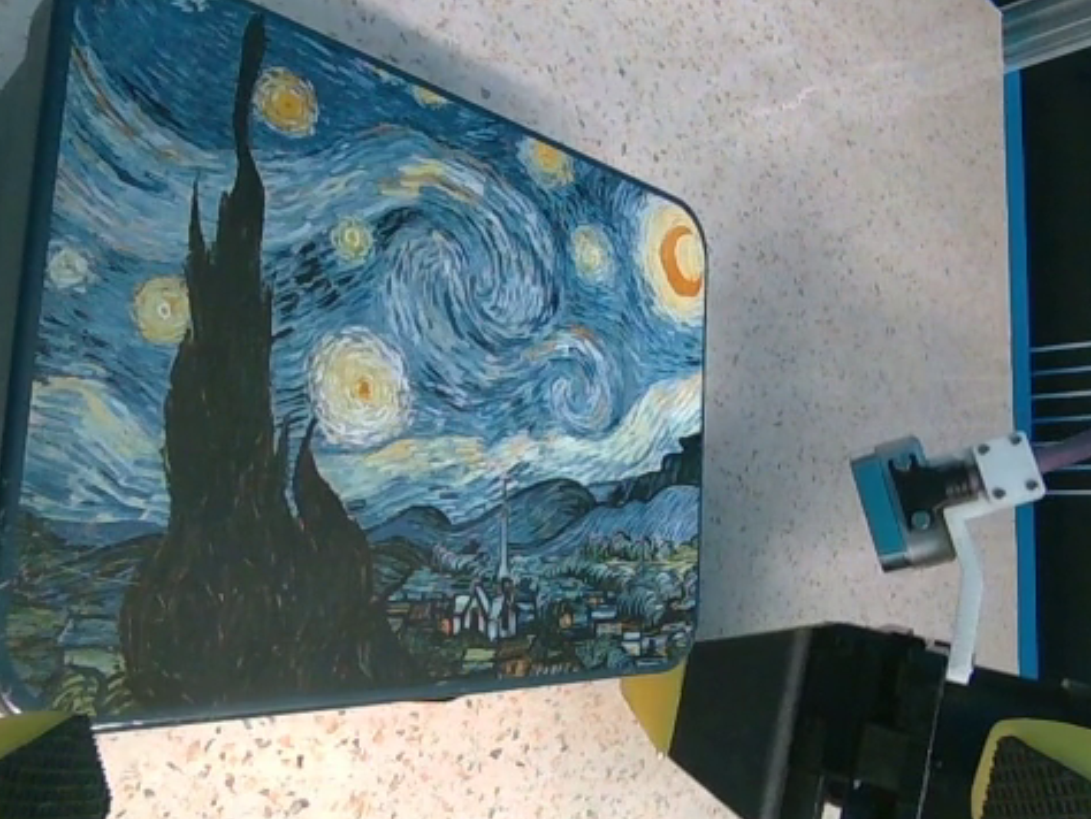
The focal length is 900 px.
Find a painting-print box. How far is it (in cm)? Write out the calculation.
Location: (323, 389)
Edge pixels: (292, 709), (372, 61)
Size in the image = √((372 - 292)² + (709 - 61)²) = 653 px
True size ≈ 12.7 cm
Depth = focal length × true size / size in the image = 900 × 12.7 / 653 = 17.5 cm
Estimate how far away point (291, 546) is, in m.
0.163
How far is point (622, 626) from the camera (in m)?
0.223
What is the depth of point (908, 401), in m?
0.517
